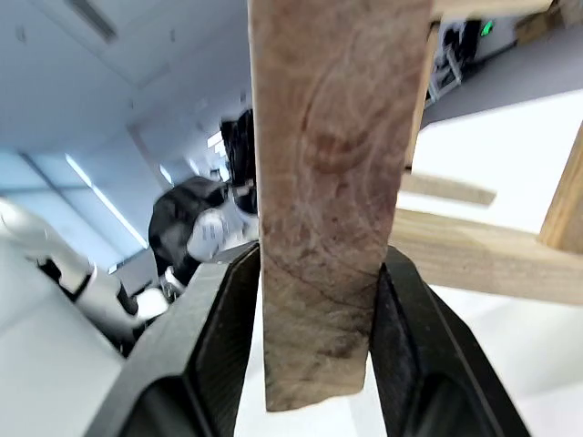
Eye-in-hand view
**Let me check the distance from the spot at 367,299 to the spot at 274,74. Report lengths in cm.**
6.2

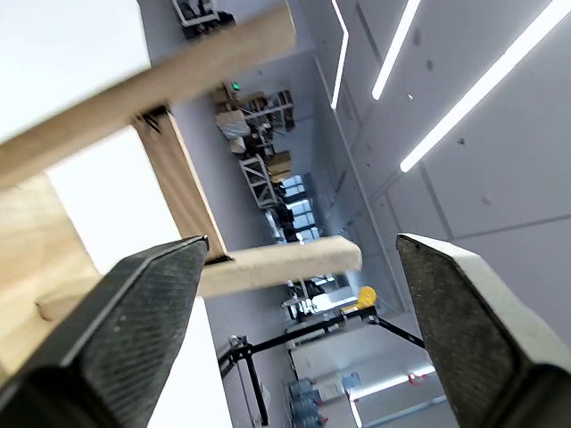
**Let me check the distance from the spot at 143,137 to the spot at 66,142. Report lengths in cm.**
3.5

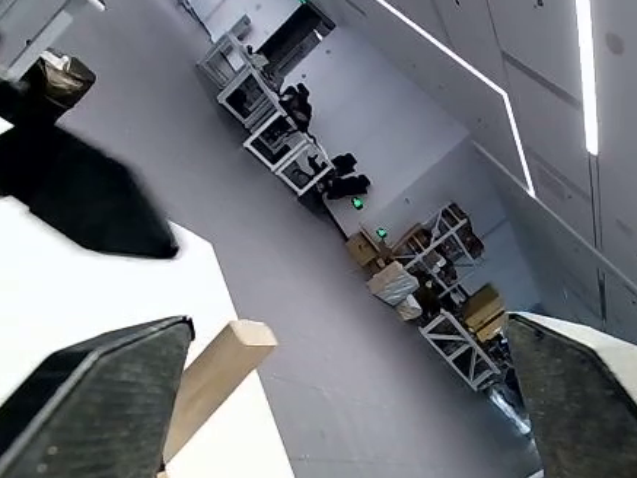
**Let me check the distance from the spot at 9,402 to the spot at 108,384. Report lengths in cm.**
1.3

